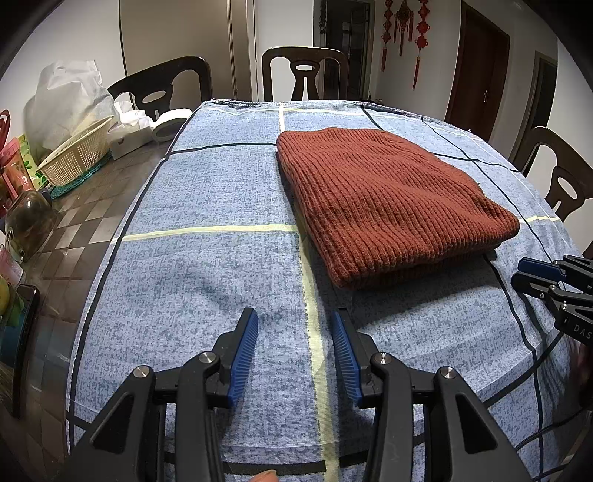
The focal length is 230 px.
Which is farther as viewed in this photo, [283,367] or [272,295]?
[272,295]

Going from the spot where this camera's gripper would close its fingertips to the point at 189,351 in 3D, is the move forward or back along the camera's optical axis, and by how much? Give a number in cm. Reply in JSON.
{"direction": "back", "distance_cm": 2.4}

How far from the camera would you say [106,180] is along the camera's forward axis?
27.0 cm

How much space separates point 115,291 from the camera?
12.8cm

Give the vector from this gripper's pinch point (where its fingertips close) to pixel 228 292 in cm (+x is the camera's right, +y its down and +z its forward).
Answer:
(-3.9, -1.2, 0.1)

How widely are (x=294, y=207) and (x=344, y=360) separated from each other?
12.9 cm

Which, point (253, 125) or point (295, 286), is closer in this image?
point (295, 286)

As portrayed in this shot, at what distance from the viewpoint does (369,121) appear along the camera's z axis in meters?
0.342

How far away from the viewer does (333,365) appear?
0.350 feet

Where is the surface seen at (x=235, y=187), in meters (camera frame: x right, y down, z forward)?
(-0.054, -0.063, 0.203)

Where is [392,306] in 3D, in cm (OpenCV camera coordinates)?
(6.0, 3.2, 12.7)

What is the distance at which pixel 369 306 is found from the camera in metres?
0.128

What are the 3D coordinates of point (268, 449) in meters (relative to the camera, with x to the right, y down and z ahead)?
(-0.012, 0.090, 0.077)

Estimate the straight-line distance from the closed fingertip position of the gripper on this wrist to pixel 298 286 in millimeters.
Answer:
17

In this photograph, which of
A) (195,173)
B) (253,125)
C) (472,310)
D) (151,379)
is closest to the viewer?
(151,379)

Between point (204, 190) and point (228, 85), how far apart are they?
92.3 cm

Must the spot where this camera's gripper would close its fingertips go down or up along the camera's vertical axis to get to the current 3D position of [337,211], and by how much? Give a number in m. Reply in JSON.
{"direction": "up", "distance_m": 0.060}

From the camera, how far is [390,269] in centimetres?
11.4

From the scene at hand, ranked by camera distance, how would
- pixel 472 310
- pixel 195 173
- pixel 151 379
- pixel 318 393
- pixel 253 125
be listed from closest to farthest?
pixel 151 379, pixel 318 393, pixel 472 310, pixel 195 173, pixel 253 125

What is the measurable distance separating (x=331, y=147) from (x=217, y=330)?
19.4 centimetres

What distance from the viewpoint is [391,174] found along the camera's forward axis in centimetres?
16.5

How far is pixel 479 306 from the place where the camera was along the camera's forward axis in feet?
0.405

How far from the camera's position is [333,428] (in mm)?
84

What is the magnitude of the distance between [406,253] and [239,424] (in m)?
0.122

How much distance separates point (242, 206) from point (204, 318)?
0.325ft

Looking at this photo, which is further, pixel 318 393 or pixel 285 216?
pixel 285 216

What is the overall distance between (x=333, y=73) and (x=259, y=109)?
77.9cm
